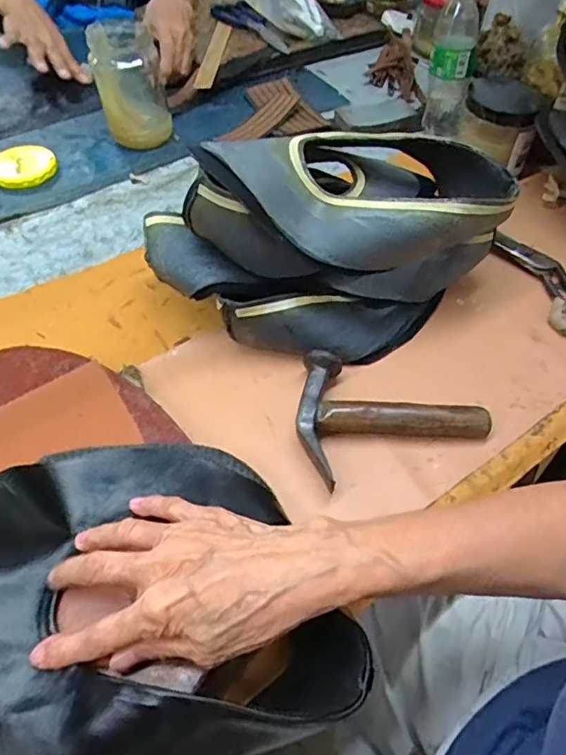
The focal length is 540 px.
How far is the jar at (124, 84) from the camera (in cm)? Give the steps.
Edges: (115, 19), (142, 150)
Actual size ≈ 16.0 cm
Size in the image = √((142 - 115)² + (150 - 19)²) = 134 px
Depth = focal length · actual size / size in the image = 540 · 16.0 / 134 = 64.5 cm
